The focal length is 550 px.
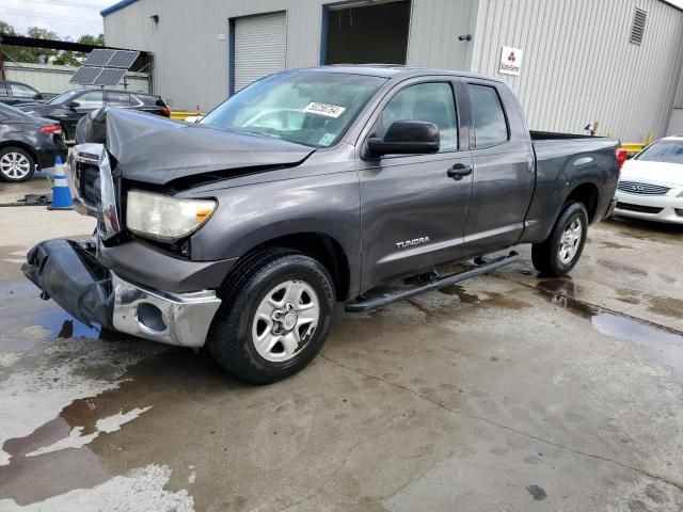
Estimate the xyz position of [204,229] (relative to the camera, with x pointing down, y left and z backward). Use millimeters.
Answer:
(-129, 677, -2693)

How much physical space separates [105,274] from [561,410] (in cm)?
280

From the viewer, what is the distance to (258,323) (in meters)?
3.06

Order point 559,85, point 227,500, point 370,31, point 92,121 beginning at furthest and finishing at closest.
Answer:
1. point 370,31
2. point 559,85
3. point 92,121
4. point 227,500

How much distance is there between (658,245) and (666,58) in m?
11.4

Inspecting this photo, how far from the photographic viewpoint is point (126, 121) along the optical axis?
9.53 ft

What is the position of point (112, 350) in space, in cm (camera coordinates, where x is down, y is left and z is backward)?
(62, 150, -357)

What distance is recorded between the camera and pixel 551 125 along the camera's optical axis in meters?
12.7

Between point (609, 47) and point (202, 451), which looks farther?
point (609, 47)

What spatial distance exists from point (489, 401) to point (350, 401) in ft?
2.73

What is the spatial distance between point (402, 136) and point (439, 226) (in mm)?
943

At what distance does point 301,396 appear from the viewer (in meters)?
3.17

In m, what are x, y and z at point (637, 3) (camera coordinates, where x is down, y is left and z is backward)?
(-6.52, -7.65, -14.09)

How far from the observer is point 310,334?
3299mm

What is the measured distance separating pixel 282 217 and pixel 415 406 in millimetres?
1326

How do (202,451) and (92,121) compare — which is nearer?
(202,451)

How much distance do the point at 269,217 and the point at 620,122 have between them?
15487mm

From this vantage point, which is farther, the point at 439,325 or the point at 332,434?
the point at 439,325

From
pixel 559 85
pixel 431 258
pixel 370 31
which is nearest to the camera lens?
pixel 431 258

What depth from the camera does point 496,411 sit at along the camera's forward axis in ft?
10.3

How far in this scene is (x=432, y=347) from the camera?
3.94 meters

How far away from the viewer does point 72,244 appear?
11.6ft

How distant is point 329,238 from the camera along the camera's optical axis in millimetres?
3275
